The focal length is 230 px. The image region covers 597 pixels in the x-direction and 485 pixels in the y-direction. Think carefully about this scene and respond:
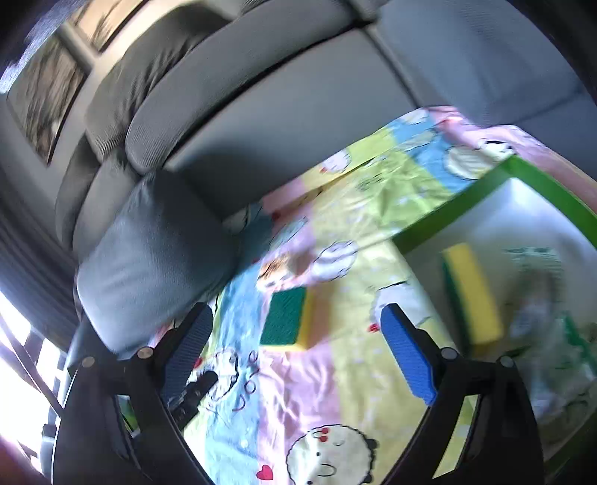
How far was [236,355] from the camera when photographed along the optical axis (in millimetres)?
325

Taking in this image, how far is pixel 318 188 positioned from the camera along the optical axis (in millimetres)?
524

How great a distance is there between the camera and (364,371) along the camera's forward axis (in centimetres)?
20.1

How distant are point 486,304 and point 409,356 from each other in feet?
0.302

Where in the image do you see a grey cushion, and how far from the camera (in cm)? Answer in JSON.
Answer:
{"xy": [149, 261], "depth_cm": 42.2}

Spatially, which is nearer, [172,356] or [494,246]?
[172,356]

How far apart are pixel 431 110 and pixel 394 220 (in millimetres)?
349

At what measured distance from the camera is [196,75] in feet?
1.252

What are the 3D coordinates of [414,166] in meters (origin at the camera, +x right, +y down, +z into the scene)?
(0.205, -0.135, 0.354)

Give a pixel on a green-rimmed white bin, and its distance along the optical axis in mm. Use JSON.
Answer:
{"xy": [448, 209], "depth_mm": 189}

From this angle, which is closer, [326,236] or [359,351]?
[359,351]

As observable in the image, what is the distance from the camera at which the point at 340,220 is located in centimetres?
38.9

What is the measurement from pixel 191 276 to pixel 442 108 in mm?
701

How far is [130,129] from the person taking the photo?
1.438ft

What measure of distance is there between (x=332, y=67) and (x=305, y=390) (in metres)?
0.600

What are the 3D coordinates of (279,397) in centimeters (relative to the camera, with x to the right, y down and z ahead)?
(-2.4, 18.8, 23.3)

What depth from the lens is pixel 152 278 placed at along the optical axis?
0.427 metres

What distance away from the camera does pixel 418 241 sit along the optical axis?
0.207m

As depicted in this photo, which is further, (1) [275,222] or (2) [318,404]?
(1) [275,222]
